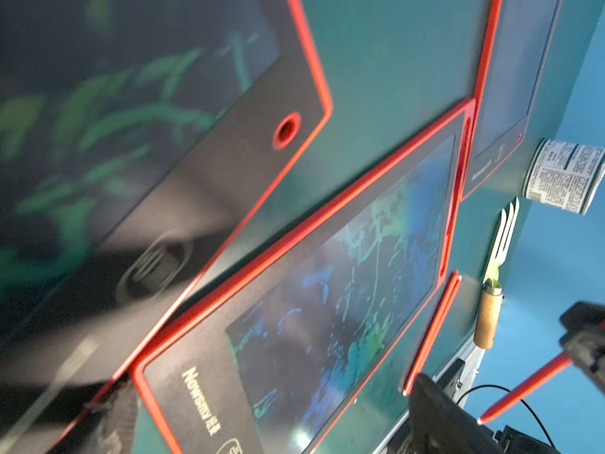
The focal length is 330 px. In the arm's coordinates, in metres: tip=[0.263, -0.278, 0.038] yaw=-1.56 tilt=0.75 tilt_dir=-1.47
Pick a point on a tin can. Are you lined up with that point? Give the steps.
Tin can: at (567, 166)
Where the gripper would land if it went straight down: (226, 330)
Offset right in the image ≈ 0.425 m
Offset up in the image ≈ -0.039 m, after correcting for the viewing angle (in raw pixels, the point is above the landing spot)
Image right, in the arm's axes = (cos(yaw), sin(yaw)) = (cos(-1.56), sin(-1.56)) = (0.011, -1.000)
Image up, in the arm's axes = (-sin(yaw), cos(yaw)) = (1.000, 0.011)
Move = offset right * image right + offset up * image up = 0.425 * (0.011, -1.000) + (-0.039) * (1.000, 0.011) = (-0.034, -0.425) m
Target = tip + move = (0.263, -0.278) + (-0.034, -0.425) = (0.229, -0.703) m
Distance to move = sqrt((-0.034)^2 + (-0.425)^2) = 0.426 m
Lined up (within 0.02 m)? 0.426 >= 0.02, so no
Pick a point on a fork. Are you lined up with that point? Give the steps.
Fork: at (508, 215)
Where the gripper would land if it went straight down: (226, 330)
Offset right in the image ≈ 0.378 m
Offset up in the image ≈ -0.092 m, after correcting for the viewing angle (in raw pixels, the point is above the landing spot)
Image right, in the arm's axes = (cos(yaw), sin(yaw)) = (cos(-1.56), sin(-1.56)) = (0.011, -1.000)
Image up, in the arm's axes = (-sin(yaw), cos(yaw)) = (1.000, 0.011)
Move = offset right * image right + offset up * image up = 0.378 * (0.011, -1.000) + (-0.092) * (1.000, 0.011) = (-0.088, -0.379) m
Target = tip + move = (0.263, -0.278) + (-0.088, -0.379) = (0.175, -0.657) m
Distance to move = sqrt((-0.088)^2 + (-0.379)^2) = 0.389 m
Lined up (within 0.02 m)? 0.389 >= 0.02, so no
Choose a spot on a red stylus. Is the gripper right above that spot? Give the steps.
Red stylus: at (452, 288)
Where the gripper would land if it went straight down: (226, 330)
Offset right in the image ≈ 0.243 m
Offset up in the image ≈ -0.115 m, after correcting for the viewing angle (in raw pixels, the point is above the landing spot)
Image right, in the arm's axes = (cos(yaw), sin(yaw)) = (cos(-1.56), sin(-1.56)) = (0.011, -1.000)
Image up, in the arm's axes = (-sin(yaw), cos(yaw)) = (1.000, 0.011)
Move = offset right * image right + offset up * image up = 0.243 * (0.011, -1.000) + (-0.115) * (1.000, 0.011) = (-0.112, -0.244) m
Target = tip + move = (0.263, -0.278) + (-0.112, -0.244) = (0.151, -0.522) m
Distance to move = sqrt((-0.112)^2 + (-0.244)^2) = 0.268 m
Lined up (within 0.02 m)? 0.268 >= 0.02, so no
